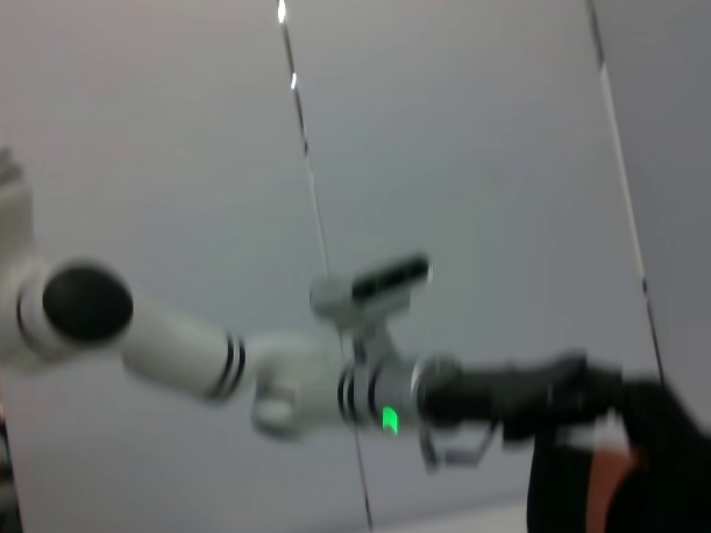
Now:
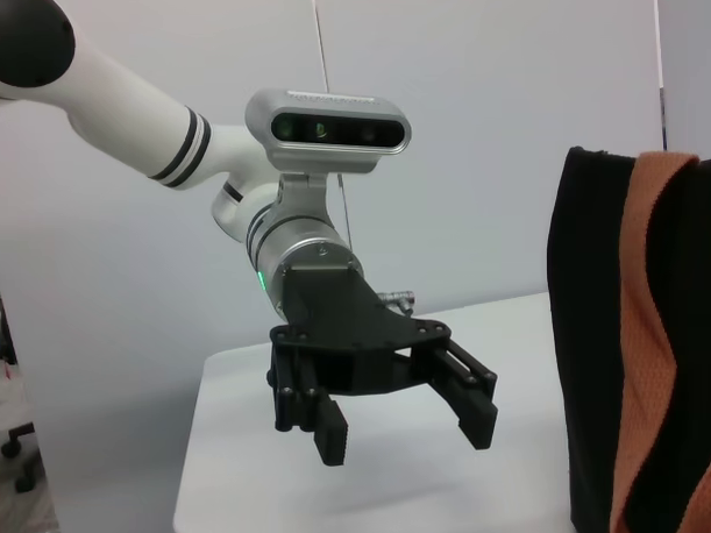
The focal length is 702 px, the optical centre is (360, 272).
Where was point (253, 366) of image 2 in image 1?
out of view
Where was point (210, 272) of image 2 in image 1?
[218, 495]
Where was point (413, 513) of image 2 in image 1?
out of view
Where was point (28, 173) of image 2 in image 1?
[51, 404]
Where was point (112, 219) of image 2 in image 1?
[127, 445]
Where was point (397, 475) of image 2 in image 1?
out of view
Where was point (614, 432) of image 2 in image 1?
out of view
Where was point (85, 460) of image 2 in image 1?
out of view
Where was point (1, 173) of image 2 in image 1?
[26, 405]
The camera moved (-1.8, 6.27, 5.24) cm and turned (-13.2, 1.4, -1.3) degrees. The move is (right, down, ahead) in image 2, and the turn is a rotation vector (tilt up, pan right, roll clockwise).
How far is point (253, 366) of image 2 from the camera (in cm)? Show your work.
Match in image 1: out of view, so can't triangulate
Depth ≈ 77.0 cm
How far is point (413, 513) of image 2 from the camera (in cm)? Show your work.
Match in image 1: out of view, so can't triangulate
Depth ≈ 42.8 cm
